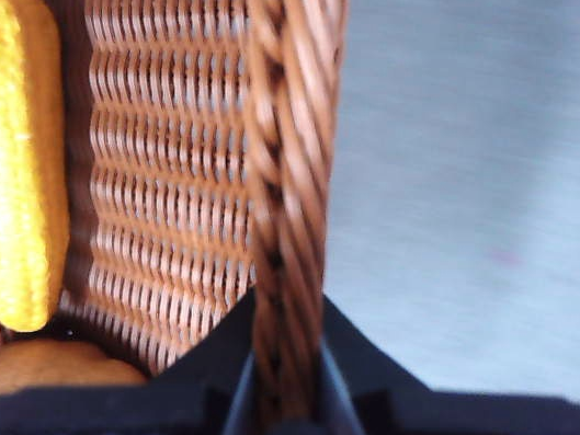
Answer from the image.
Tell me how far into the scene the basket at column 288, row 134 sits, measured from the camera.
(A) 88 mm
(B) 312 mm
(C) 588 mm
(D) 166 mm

(A)

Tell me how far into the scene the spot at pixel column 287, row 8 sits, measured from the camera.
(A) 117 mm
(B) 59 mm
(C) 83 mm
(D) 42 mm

(C)

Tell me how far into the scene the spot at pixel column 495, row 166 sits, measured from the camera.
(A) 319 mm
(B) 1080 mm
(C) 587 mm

(A)

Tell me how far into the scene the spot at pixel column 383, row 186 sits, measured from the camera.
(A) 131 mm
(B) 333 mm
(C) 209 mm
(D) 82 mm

(B)

